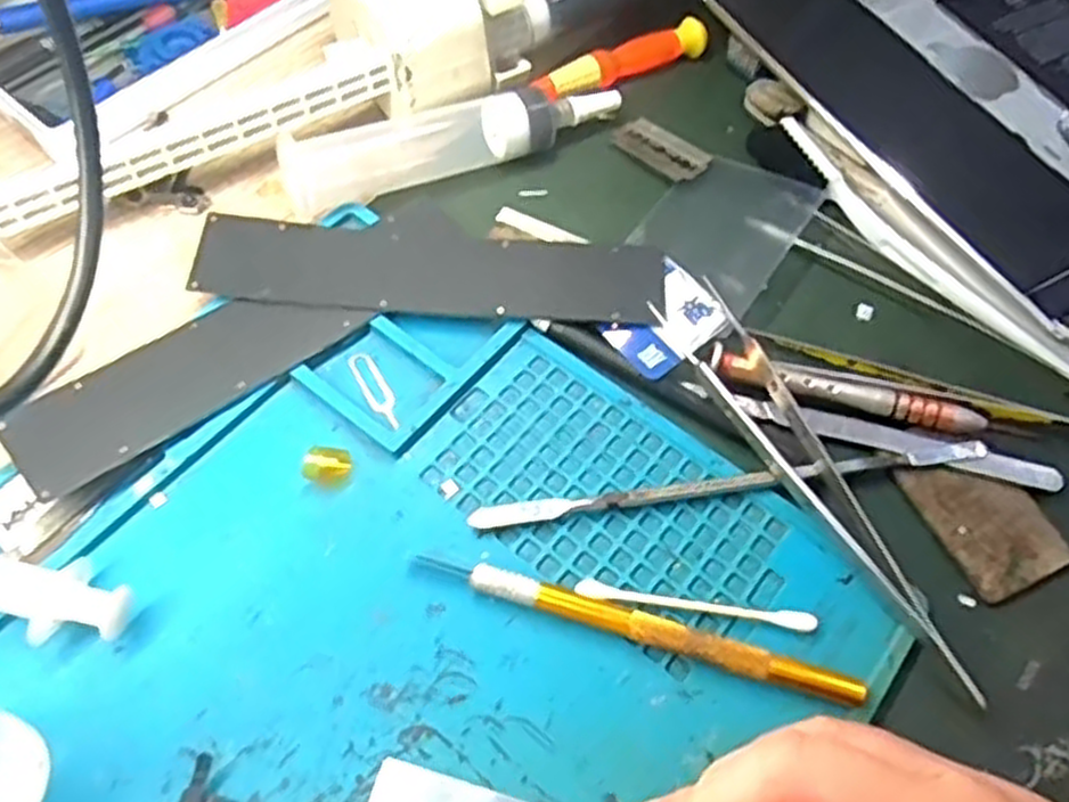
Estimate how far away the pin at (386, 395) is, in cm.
29.6
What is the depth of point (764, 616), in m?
0.260
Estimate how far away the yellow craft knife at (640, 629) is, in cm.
25.7
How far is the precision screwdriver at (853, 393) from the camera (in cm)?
29.9
